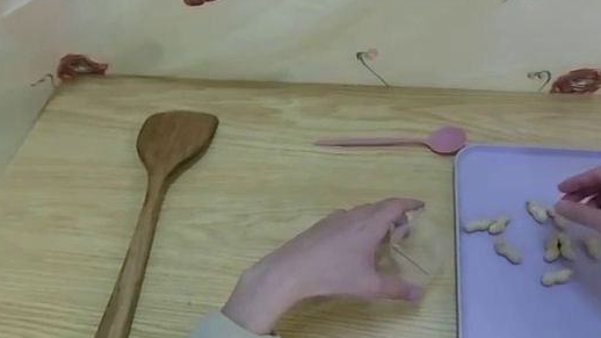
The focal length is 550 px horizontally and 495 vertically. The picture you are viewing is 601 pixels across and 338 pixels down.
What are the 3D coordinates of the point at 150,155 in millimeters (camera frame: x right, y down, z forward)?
(-164, -16, 639)

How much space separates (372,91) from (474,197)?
21.6cm

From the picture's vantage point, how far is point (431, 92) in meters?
0.685

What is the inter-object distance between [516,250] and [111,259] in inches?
16.07

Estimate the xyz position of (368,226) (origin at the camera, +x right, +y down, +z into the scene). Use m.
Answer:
(0.057, 0.053, 0.458)

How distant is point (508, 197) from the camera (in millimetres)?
561

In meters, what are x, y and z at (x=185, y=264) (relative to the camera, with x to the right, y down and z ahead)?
(-0.113, 0.106, 0.574)

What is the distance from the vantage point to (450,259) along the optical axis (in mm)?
538

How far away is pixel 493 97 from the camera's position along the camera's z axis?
0.665 m

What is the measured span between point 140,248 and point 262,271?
18.7 centimetres

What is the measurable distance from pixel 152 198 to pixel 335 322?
0.794ft

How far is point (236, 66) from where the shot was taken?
71.5 centimetres

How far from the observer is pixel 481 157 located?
0.601 meters

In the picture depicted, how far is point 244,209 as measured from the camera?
0.608 metres

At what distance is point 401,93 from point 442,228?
220 mm

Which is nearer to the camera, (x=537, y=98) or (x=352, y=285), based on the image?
(x=352, y=285)

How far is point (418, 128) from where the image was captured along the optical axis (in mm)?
641

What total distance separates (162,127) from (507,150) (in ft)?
1.325

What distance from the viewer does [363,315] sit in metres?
0.520
